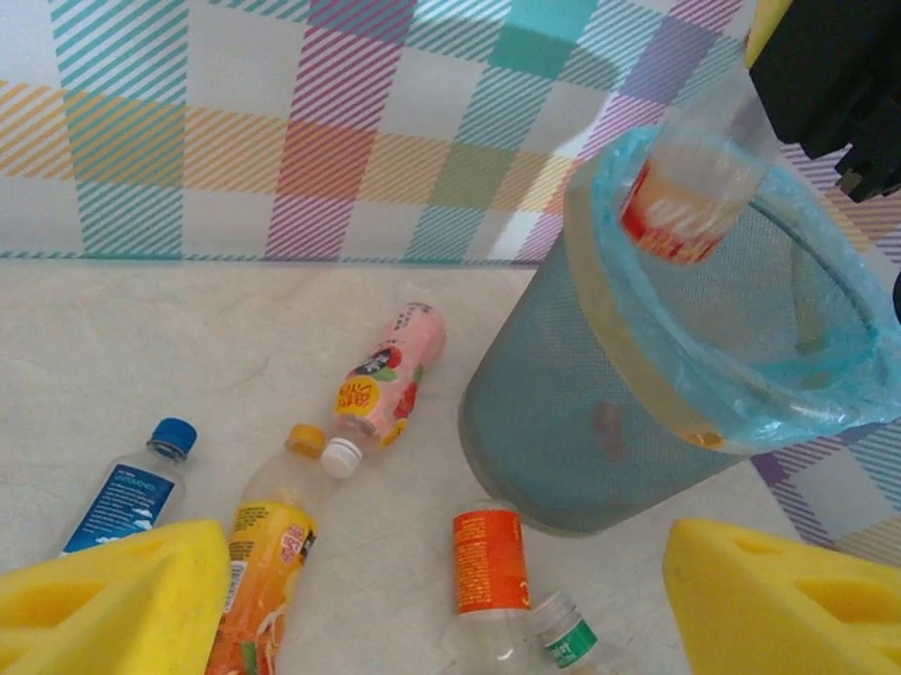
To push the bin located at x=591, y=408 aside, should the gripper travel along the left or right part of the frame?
right

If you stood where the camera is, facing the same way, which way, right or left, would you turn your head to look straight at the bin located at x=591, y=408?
right

